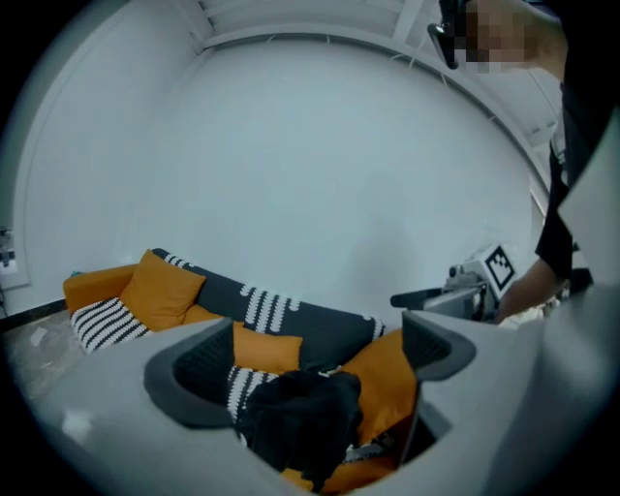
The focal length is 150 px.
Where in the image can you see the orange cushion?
(388,378)

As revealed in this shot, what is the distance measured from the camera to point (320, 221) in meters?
0.742

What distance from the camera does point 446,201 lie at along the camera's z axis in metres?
0.737

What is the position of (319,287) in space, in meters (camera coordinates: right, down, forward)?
(0.017, 0.213, 0.752)

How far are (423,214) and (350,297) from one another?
65.1 centimetres

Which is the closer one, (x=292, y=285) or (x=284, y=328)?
(x=284, y=328)

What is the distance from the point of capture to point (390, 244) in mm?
747

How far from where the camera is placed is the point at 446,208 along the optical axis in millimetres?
740

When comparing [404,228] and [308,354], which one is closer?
[308,354]

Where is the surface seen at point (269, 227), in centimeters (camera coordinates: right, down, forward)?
(-24.2, -10.3, 74.3)

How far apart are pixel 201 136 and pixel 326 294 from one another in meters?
1.313

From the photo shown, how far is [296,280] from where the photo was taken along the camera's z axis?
2.464 feet

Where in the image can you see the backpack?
(296, 416)

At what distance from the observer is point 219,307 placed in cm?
64.3

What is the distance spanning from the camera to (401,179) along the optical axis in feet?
2.402

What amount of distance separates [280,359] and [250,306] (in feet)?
0.966

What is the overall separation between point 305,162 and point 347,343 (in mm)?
987

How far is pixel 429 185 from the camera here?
0.732 meters
